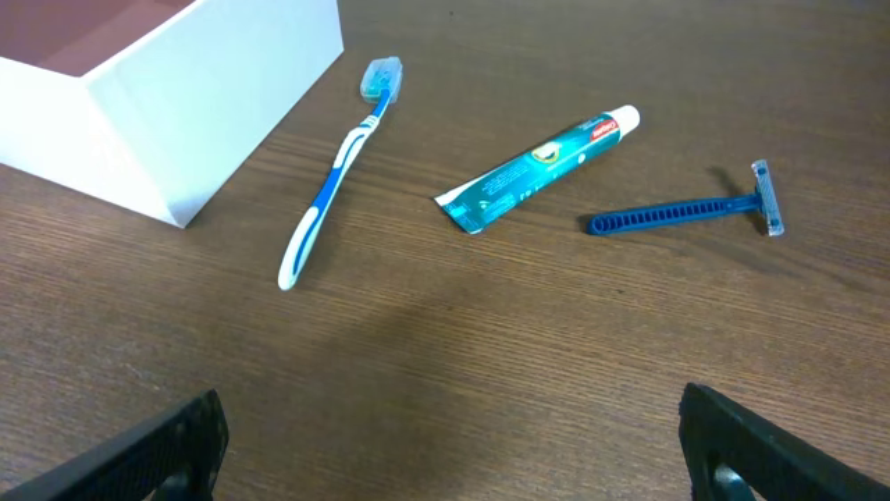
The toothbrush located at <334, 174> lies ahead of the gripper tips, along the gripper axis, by 7.2 inches.
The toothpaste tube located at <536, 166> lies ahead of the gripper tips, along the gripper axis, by 7.4 inches.
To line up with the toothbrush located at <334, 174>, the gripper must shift left.
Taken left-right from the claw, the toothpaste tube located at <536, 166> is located 2.1 inches to the right.
